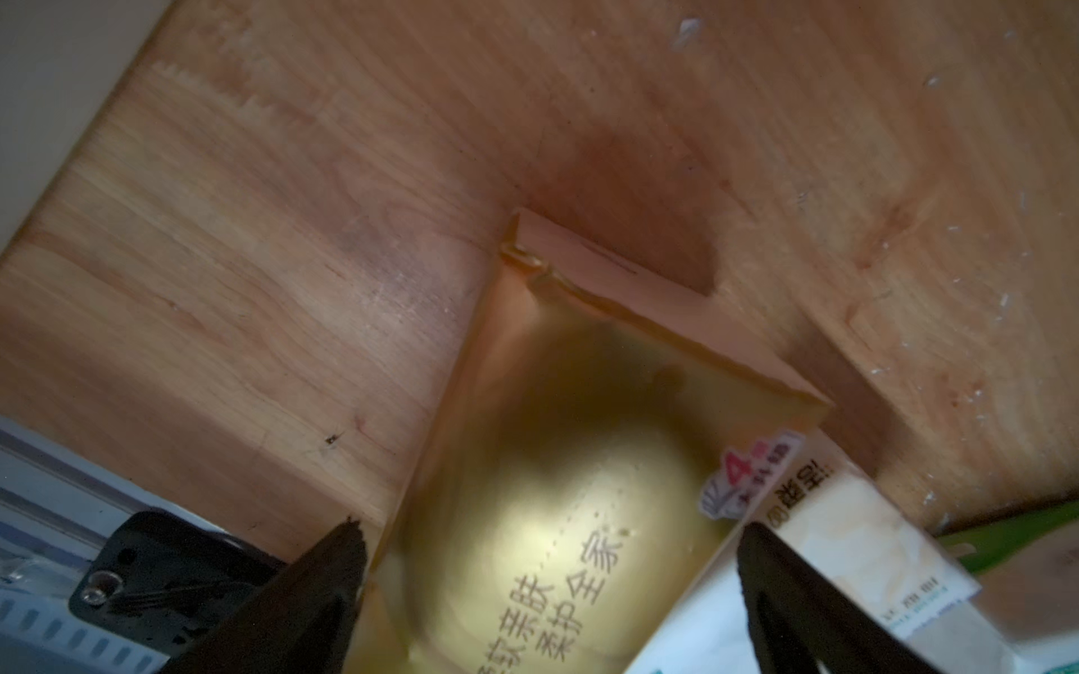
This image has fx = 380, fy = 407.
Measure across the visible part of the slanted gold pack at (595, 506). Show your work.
Actual size ≈ 7.4 cm
Edges: (429, 438), (712, 554)
Size in pixels = √((712 - 429)² + (554 - 438)²) = 306 px
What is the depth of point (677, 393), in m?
0.076
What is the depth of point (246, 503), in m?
0.170
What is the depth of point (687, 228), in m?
0.137
